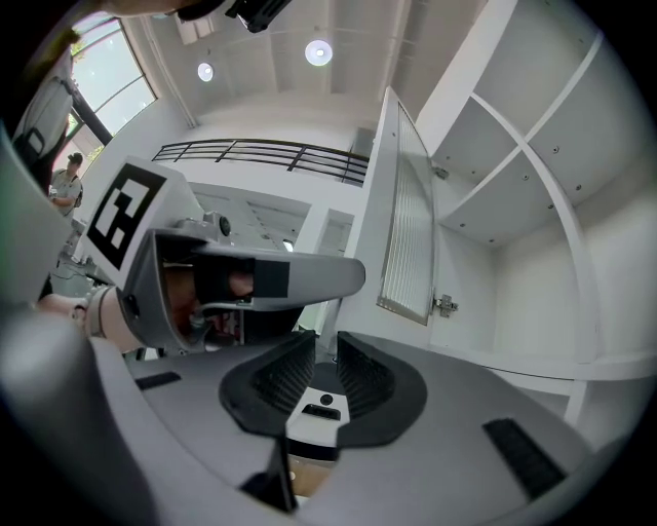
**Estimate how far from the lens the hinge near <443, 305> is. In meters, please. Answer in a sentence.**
From where the picture was taken, the hinge near <443, 305> is about 0.28 metres away.

